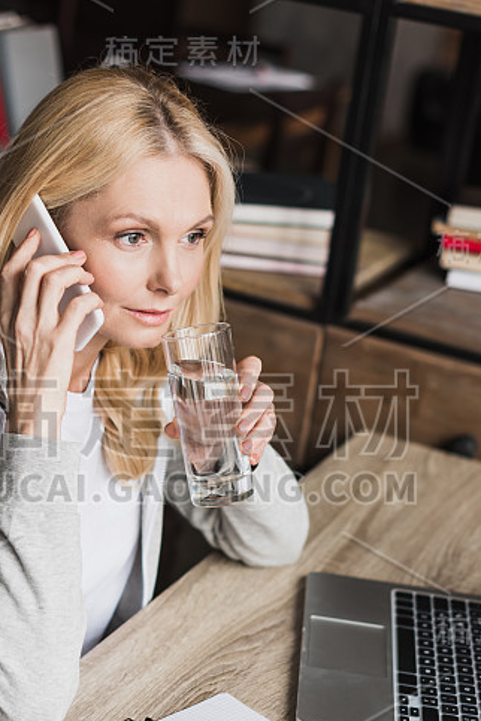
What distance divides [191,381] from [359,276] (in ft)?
2.82

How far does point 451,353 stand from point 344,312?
17cm

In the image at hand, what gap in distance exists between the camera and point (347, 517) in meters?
1.77

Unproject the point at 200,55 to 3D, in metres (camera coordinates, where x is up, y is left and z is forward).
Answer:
(0.47, 0.06, 2.07)

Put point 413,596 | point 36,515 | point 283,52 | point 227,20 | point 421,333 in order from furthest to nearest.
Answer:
1. point 227,20
2. point 283,52
3. point 421,333
4. point 413,596
5. point 36,515

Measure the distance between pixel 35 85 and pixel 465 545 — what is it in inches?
50.4

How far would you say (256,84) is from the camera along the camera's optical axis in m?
4.35

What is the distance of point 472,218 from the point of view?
2.13m

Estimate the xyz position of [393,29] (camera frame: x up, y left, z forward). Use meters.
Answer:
(0.46, -0.21, 1.87)

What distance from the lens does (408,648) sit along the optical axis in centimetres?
144

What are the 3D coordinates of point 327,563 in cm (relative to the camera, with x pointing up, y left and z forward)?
(-25, -11, 164)

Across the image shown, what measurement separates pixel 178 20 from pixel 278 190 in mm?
3944

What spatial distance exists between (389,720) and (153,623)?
283mm

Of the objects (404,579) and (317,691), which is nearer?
(317,691)

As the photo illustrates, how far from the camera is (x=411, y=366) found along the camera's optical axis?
2011 millimetres

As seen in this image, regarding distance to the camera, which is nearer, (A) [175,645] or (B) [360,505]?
(A) [175,645]

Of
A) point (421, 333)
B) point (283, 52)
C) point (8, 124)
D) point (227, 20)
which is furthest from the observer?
point (227, 20)

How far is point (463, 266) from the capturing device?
7.09 ft

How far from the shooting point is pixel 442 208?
244 cm

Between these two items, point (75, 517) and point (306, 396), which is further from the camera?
point (306, 396)

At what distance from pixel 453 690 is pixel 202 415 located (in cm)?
39

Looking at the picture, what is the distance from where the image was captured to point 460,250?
84.7 inches

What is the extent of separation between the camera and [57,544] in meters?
1.23
